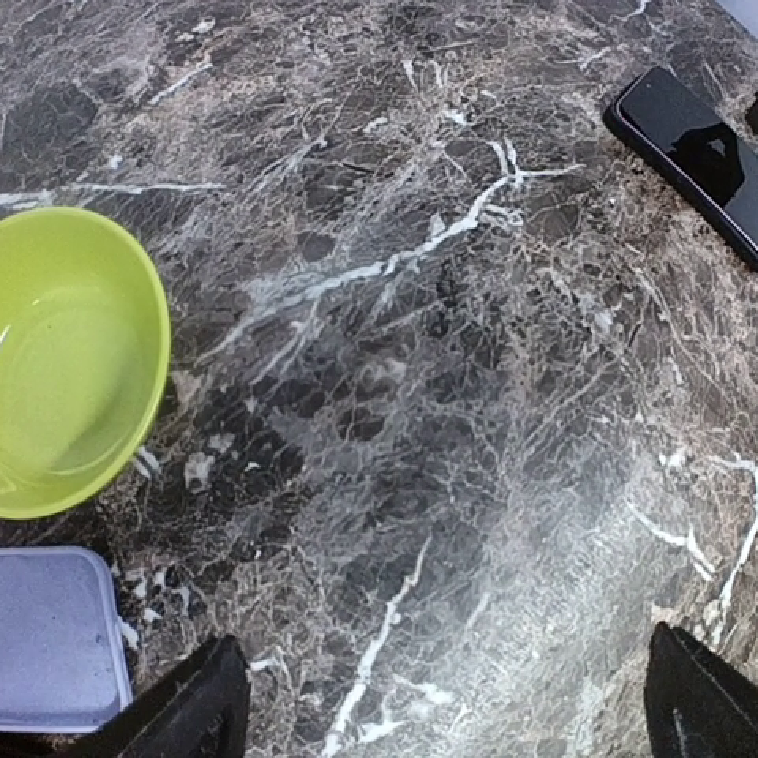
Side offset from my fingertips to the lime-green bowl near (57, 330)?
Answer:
Left 0.160m
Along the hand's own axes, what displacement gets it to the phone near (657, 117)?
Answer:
Right 0.140m, up 0.120m, forward 0.284m
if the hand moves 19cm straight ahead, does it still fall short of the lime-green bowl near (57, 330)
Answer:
No
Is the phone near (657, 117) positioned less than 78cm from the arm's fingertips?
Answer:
Yes
